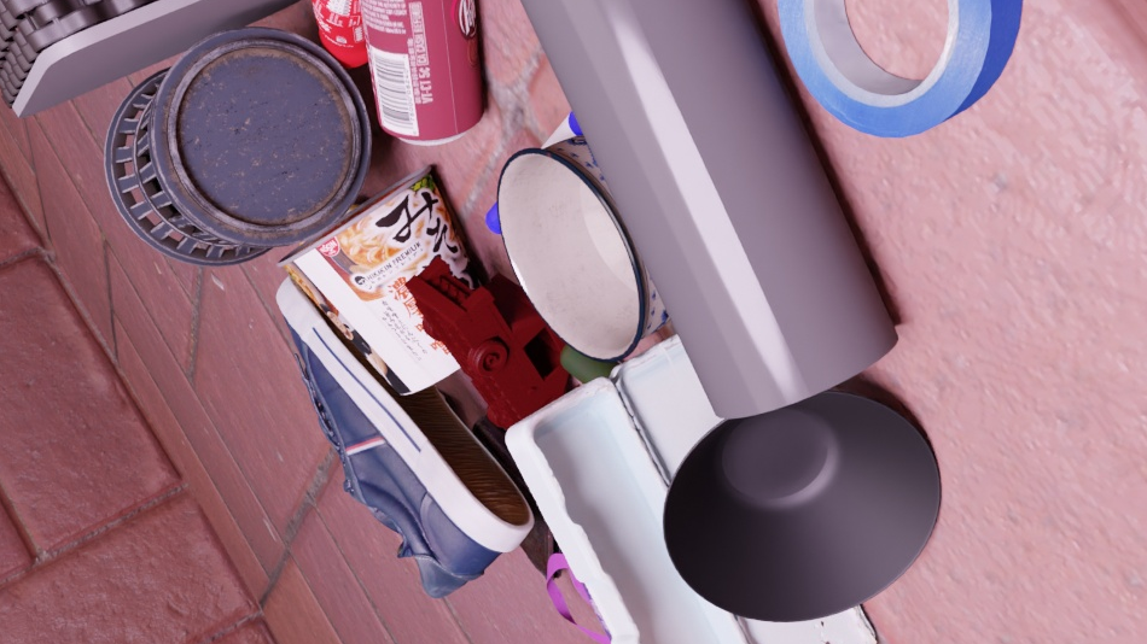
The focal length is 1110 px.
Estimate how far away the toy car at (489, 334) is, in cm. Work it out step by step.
Opposite edges: (436, 257), (543, 406)
Actual size parallel to the image plane ≈ 11.8 cm
Apparent size = √((543 - 436)² + (406 - 257)²) = 183 px
Depth = focal length × actual size / apparent size = 1110 × 11.8 / 183 = 71.6 cm
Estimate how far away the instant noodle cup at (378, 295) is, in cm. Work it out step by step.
Opposite edges: (352, 213), (459, 371)
Actual size parallel to the image plane ≈ 13.2 cm
Apparent size = √((459 - 352)² + (371 - 213)²) = 191 px
Depth = focal length × actual size / apparent size = 1110 × 13.2 / 191 = 76.7 cm
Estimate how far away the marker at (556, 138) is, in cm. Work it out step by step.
Opposite edges: (576, 120), (488, 229)
Actual size parallel to the image plane ≈ 8.0 cm
Apparent size = √((576 - 488)² + (229 - 120)²) = 140 px
Depth = focal length × actual size / apparent size = 1110 × 8.0 / 140 = 63.4 cm
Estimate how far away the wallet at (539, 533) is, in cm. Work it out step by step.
Opposite edges: (477, 421), (547, 574)
Actual size parallel to the image plane ≈ 13.2 cm
Apparent size = √((547 - 477)² + (574 - 421)²) = 168 px
Depth = focal length × actual size / apparent size = 1110 × 13.2 / 168 = 87.2 cm
